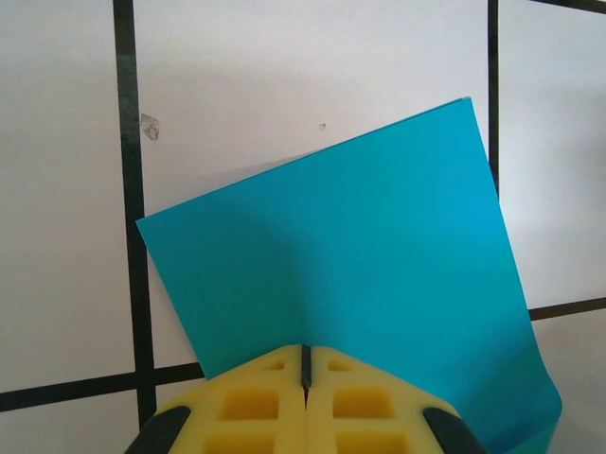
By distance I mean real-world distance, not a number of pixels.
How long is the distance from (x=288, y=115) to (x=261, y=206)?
0.076 ft

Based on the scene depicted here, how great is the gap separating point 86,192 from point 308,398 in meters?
0.061

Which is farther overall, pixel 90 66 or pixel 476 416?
pixel 476 416

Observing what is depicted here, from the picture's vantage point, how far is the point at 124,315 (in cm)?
8.2

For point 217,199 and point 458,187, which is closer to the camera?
point 217,199

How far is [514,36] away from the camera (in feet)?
0.369

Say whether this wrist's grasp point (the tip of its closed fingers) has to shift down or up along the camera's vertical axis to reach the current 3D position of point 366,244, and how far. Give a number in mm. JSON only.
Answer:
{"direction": "up", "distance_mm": 30}

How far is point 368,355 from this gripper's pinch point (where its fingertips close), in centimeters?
1.9

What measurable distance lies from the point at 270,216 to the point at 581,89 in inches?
4.48

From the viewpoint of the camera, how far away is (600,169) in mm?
127

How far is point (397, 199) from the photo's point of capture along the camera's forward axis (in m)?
0.101

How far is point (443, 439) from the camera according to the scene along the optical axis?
56mm

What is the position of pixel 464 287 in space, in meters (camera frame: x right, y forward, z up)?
(0.048, 0.110, -0.017)

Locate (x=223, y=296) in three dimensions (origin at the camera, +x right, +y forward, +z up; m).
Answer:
(-0.018, 0.087, -0.016)

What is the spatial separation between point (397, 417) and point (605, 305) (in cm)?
11.5

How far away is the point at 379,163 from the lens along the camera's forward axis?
9.9 cm

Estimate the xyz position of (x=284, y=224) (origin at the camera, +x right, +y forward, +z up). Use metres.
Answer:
(-0.004, 0.091, 0.001)

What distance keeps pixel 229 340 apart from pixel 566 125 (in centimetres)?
12.4

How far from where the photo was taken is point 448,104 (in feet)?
0.347

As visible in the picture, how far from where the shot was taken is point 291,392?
6.9 centimetres

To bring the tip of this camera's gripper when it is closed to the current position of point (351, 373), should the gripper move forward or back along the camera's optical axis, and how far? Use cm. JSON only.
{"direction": "back", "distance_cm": 1.7}

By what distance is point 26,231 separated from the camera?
0.247 feet

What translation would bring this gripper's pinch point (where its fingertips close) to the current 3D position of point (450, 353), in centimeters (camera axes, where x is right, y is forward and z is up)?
(4.3, 1.6, -0.2)

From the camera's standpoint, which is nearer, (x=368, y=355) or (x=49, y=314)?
(x=49, y=314)

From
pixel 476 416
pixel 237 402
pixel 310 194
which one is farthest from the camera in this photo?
pixel 476 416

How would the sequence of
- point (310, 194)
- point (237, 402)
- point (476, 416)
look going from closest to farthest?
point (237, 402)
point (310, 194)
point (476, 416)

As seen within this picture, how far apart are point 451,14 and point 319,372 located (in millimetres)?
102
